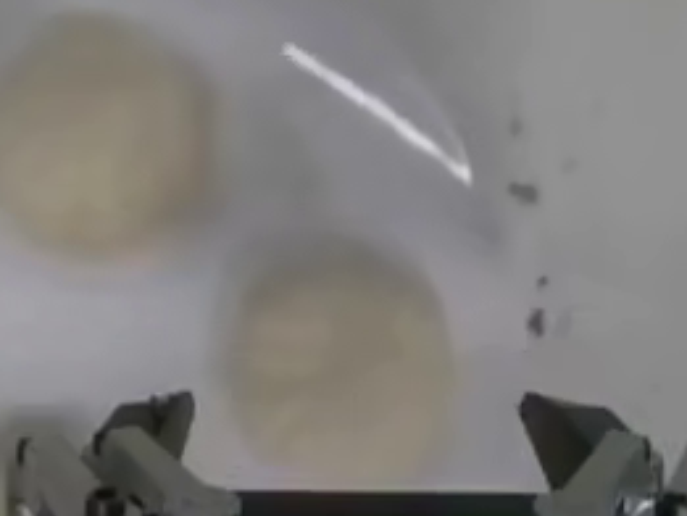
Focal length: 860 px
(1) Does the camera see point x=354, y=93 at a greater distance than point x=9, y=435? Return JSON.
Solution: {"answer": true}
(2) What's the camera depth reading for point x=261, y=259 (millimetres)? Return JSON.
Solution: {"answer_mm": 311}
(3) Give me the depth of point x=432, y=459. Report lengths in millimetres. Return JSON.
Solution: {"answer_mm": 321}
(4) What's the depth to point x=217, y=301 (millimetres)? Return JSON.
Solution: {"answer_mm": 304}
